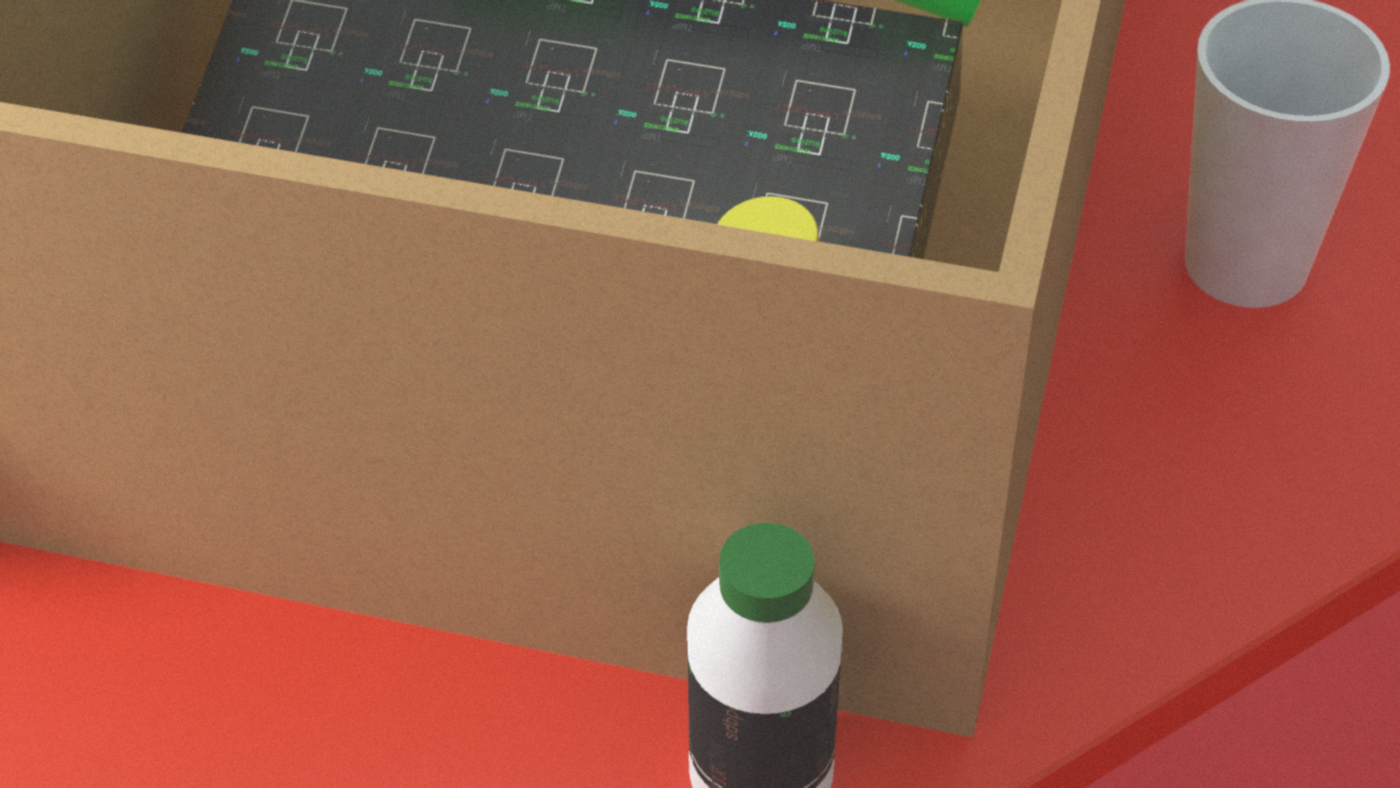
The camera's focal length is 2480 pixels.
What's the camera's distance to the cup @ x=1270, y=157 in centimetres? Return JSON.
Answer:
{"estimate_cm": 94.3}
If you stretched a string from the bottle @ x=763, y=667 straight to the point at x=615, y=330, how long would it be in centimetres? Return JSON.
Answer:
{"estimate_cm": 11.8}
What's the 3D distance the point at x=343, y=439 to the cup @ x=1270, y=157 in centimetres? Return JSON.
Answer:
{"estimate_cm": 36.9}
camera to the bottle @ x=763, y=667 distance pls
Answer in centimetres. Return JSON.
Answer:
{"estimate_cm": 78.7}
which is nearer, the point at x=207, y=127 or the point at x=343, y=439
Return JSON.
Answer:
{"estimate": "point at x=343, y=439"}
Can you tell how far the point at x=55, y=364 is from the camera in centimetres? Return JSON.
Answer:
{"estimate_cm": 84.6}
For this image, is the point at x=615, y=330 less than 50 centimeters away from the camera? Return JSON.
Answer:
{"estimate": false}
